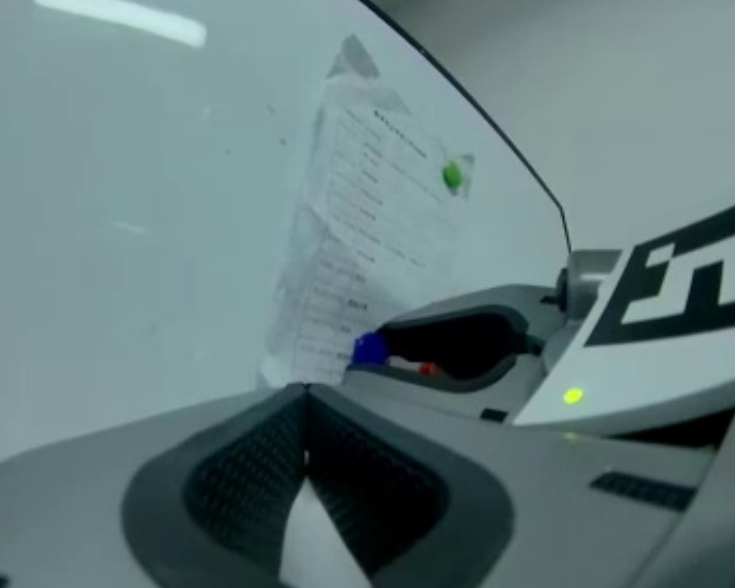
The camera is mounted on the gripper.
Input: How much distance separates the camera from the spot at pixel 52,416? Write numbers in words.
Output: Three inches
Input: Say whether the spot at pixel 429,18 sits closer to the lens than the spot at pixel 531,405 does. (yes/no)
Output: No
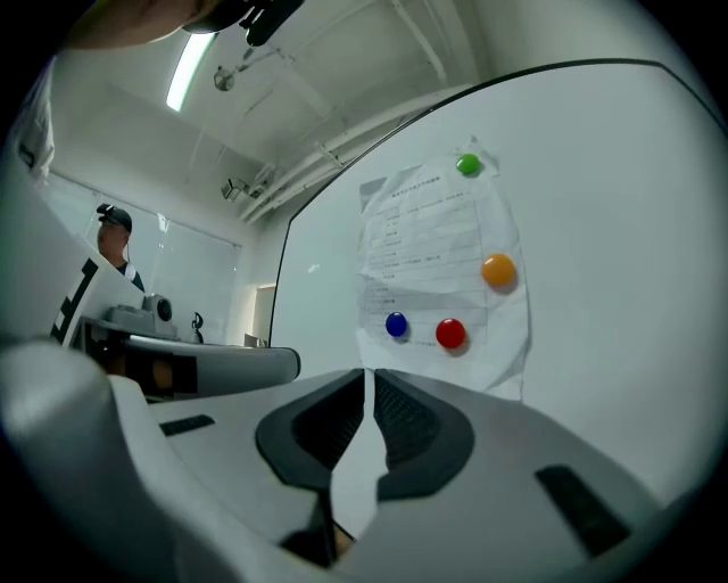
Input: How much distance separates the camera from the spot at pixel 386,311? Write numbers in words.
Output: Nine inches
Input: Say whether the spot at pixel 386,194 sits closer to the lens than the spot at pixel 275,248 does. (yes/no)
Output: Yes
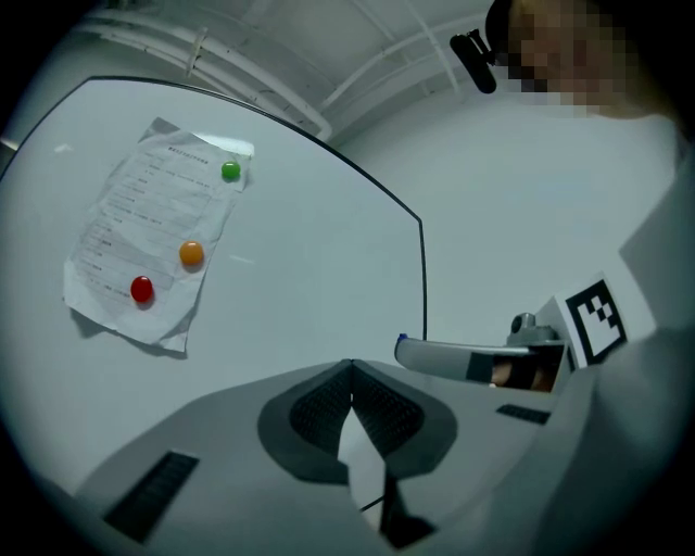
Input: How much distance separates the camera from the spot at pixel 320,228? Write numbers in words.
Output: Eleven inches
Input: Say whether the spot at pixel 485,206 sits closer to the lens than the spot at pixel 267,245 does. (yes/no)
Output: No
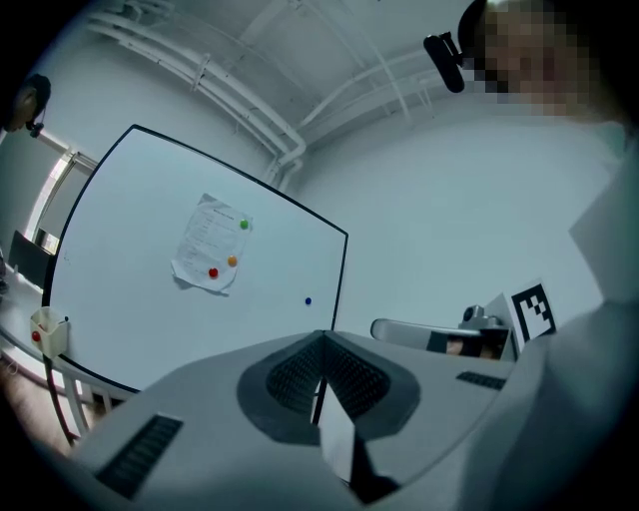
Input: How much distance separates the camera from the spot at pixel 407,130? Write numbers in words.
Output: Forty-four inches
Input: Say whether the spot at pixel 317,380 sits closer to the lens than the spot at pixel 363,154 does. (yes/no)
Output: Yes
